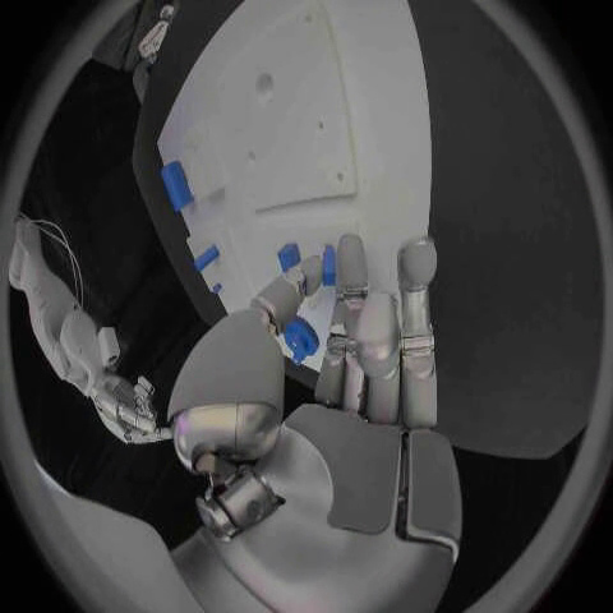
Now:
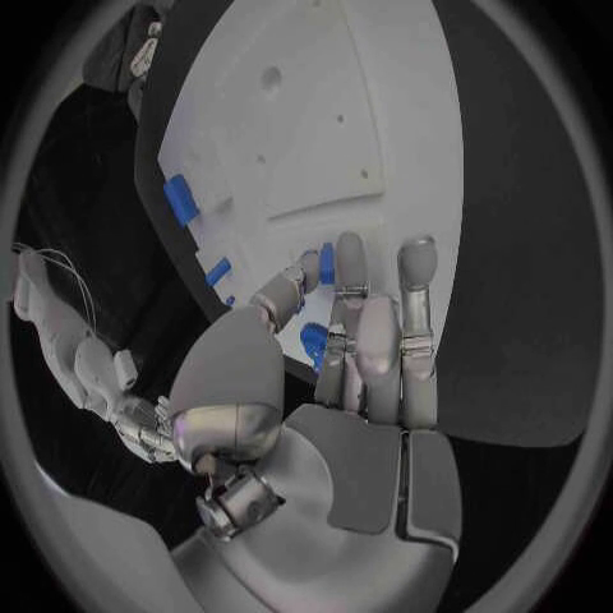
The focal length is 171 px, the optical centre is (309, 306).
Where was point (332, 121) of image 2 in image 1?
[314, 127]
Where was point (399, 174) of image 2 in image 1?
[371, 178]
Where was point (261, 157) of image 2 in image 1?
[252, 154]
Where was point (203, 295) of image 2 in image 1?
[191, 281]
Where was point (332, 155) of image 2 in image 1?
[313, 157]
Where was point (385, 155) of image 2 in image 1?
[360, 160]
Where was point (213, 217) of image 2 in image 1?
[206, 205]
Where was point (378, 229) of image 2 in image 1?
[351, 227]
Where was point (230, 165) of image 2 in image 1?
[224, 158]
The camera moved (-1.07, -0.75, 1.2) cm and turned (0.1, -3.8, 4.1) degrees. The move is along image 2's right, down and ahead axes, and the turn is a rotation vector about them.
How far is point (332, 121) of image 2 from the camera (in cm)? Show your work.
Match in image 1: (314, 127)
Lens distortion: too large to triangulate
Estimated depth ~ 7.7 cm
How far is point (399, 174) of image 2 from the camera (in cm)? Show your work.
Match in image 1: (371, 178)
Lens distortion: too large to triangulate
Estimated depth ~ 8.3 cm
